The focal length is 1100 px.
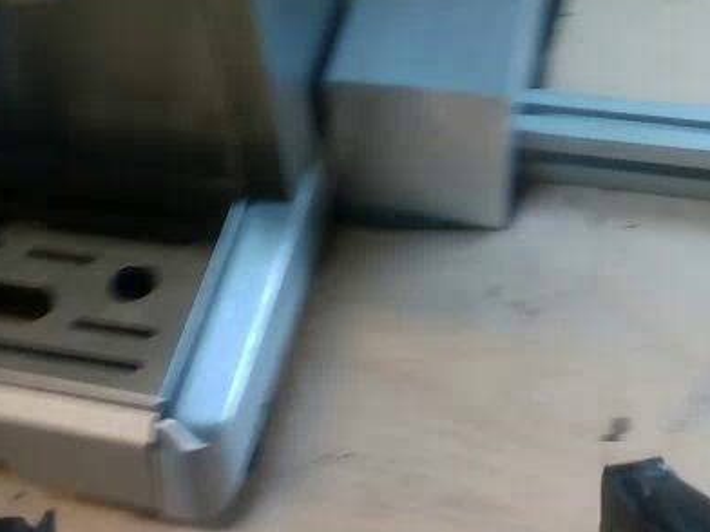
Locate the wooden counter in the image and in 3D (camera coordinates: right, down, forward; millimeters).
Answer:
(460, 395), at (43, 53, 450)

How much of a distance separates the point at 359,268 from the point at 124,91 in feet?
0.438

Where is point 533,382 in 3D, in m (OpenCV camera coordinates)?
(0.072, 0.048, 0.452)

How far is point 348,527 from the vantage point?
41.4 centimetres

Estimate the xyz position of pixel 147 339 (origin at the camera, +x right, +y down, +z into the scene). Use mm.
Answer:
(-77, 27, 407)

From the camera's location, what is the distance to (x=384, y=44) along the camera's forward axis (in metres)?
0.475

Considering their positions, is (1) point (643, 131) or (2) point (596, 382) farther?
(1) point (643, 131)

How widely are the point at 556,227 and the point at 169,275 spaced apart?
182mm

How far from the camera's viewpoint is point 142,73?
1.384 ft

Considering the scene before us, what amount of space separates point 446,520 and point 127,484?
12.0 cm

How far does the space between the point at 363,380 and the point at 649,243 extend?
0.469 feet

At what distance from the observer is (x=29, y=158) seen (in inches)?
18.71

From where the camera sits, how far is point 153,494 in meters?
0.398

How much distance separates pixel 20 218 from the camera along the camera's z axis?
17.92 inches

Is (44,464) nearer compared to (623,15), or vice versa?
(44,464)

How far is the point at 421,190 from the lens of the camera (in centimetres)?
49.7

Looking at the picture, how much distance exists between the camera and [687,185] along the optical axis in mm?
507

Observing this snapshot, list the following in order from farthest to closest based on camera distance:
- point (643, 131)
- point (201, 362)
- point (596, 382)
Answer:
point (643, 131)
point (596, 382)
point (201, 362)
